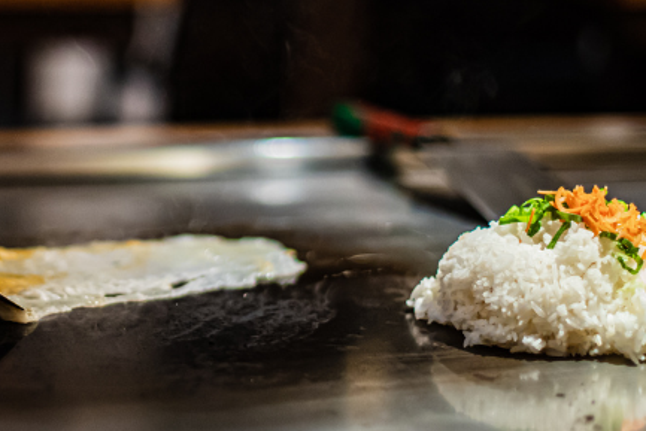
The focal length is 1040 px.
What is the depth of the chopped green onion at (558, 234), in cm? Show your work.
Opposite edges: (568, 220), (547, 248)
Actual size ≈ 2.6 cm
Apparent size = √((568 − 547)² + (248 − 220)²) = 35 px
Distance = focal length × actual size / apparent size = 1040 × 2.6 / 35 = 77.3 cm
